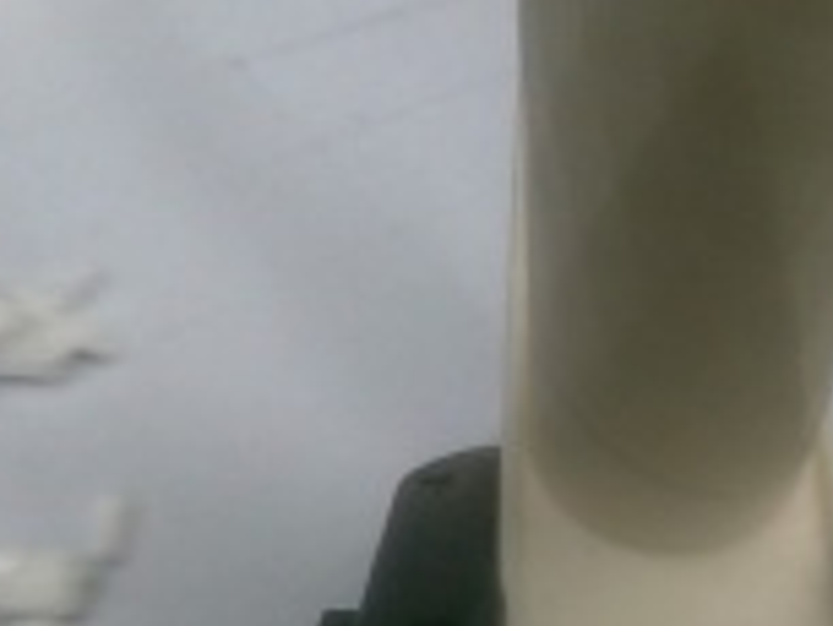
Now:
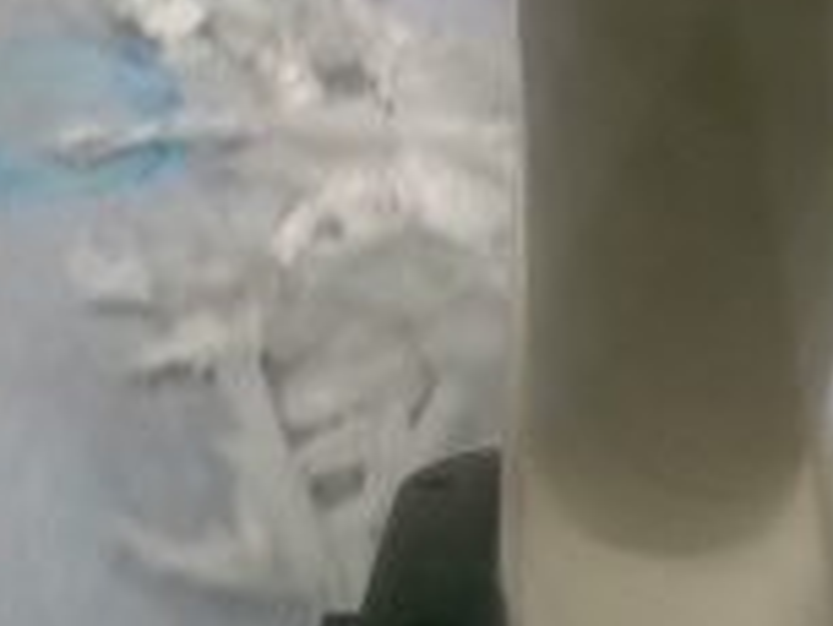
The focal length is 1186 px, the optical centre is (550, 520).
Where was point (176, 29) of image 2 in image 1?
out of view
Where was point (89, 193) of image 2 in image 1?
out of view
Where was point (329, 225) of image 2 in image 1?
out of view
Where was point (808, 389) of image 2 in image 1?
on the gripper
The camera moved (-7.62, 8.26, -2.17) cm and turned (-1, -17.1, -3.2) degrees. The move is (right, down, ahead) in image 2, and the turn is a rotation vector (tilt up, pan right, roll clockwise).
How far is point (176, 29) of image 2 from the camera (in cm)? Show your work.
In image 1: out of view, so can't triangulate
Depth by eye: about 23.5 cm
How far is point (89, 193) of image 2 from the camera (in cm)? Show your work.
In image 1: out of view, so can't triangulate
Depth by eye: about 21.4 cm
